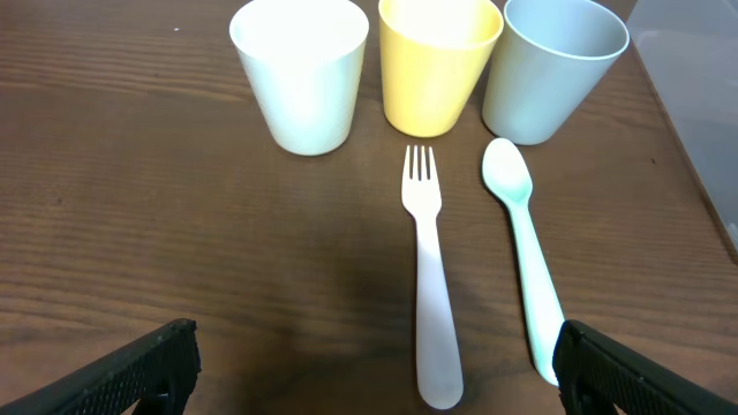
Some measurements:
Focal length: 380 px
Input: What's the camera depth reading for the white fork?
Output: 192 millimetres.
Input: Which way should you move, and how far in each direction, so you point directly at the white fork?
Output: 34 millimetres to the right, 76 millimetres down.
